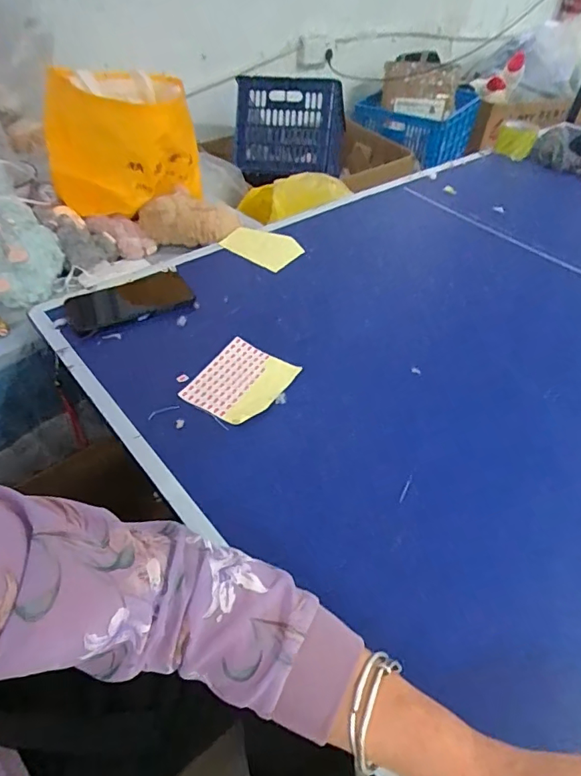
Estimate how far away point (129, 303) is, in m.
0.669
